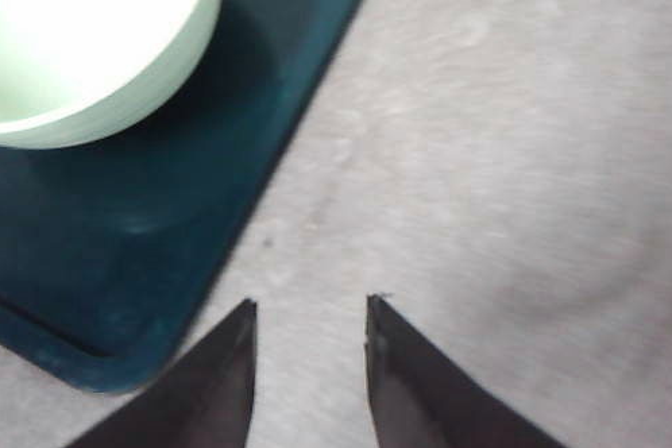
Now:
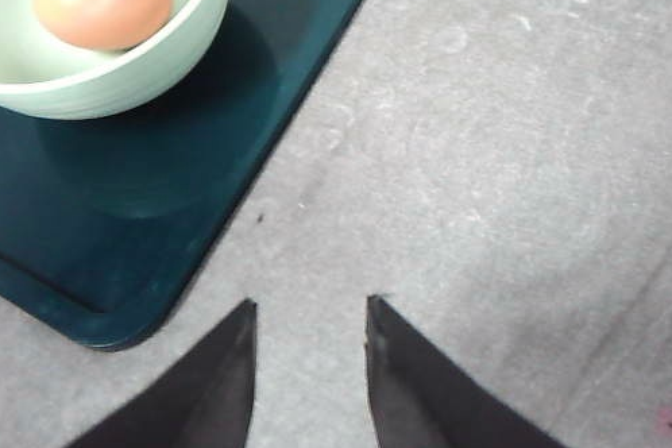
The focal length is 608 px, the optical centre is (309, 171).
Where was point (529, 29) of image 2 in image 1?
[556, 14]
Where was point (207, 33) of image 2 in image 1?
[199, 44]
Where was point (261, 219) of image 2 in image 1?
[268, 243]
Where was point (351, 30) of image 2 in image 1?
[357, 22]
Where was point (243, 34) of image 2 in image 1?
[241, 32]
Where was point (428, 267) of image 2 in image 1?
[454, 294]
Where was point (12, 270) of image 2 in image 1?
[6, 311]
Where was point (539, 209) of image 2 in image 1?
[574, 224]
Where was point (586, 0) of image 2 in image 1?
out of view
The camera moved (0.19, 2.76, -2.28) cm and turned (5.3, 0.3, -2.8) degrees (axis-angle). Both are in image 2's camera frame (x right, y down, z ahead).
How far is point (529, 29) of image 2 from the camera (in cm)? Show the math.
In image 1: (556, 14)
Lens distortion: small
Corrected for the turn = (556, 14) rotated by (-5.3, -0.3, 2.8) degrees = (554, 85)
Shift in y = 85 - 29 = 56 px
Pixels from centre = 85 - 171 = -86 px
Depth = (focal length × move down - pixels from centre × move ahead) / shift = (608 × 2.76 - (-86) × (-2.28)) / 56 = (1678.08 - 196.08) / 56 = 1482 / 56 = 26.5 cm
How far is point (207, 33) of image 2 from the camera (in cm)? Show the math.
In image 1: (199, 44)
Lens distortion: small
Corrected for the turn = (199, 44) rotated by (-5.3, -0.3, 2.8) degrees = (202, 96)
Shift in y = 96 - 33 = 63 px
Pixels from centre = 96 - 171 = -75 px
Depth = (focal length × move down - pixels from centre × move ahead) / shift = (608 × 2.76 - (-75) × (-2.28)) / 63 = (1678.08 - 171) / 63 = 1507.08 / 63 = 23.9 cm
